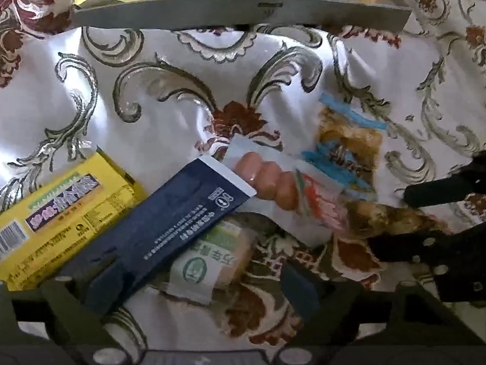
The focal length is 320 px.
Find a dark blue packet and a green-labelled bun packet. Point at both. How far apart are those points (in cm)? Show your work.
Dark blue packet: pixel (166, 228), depth ≈ 17.1 cm
Green-labelled bun packet: pixel (213, 262), depth ≈ 16.5 cm
Difference across the image ≈ 3.1 cm
Depth difference = 17.1 - 16.5 = 0.6 cm
Distance = sqrt(difference across the image^2 + depth difference^2) = sqrt(3.1^2 + 0.6^2) = 3.2 cm
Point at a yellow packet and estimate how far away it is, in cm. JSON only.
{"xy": [51, 224], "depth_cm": 16.9}
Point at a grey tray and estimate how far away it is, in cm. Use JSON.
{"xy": [243, 15], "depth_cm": 24.5}
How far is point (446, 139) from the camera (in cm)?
25.0
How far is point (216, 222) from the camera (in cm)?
17.4
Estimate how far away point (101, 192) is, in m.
0.19
